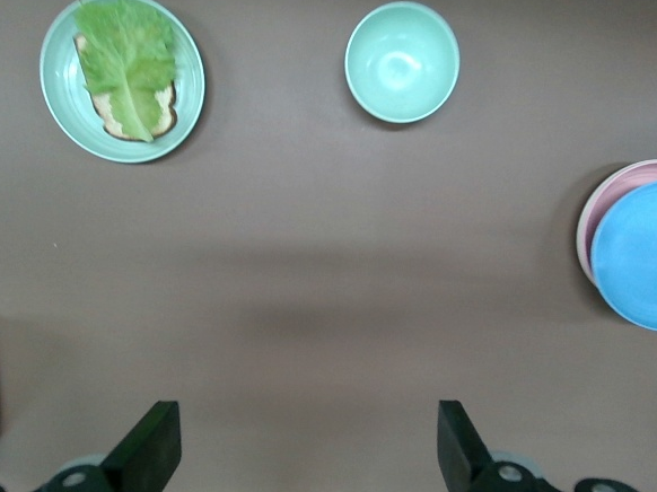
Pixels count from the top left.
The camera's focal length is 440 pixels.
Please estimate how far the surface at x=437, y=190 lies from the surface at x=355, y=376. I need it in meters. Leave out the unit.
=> 0.289
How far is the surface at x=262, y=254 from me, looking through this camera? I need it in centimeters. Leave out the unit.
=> 60.3
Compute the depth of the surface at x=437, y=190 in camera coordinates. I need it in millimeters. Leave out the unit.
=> 589
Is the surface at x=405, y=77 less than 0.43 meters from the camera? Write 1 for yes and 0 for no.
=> 0
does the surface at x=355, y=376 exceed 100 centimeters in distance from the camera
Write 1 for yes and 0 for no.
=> 0
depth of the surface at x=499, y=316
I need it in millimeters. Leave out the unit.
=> 619
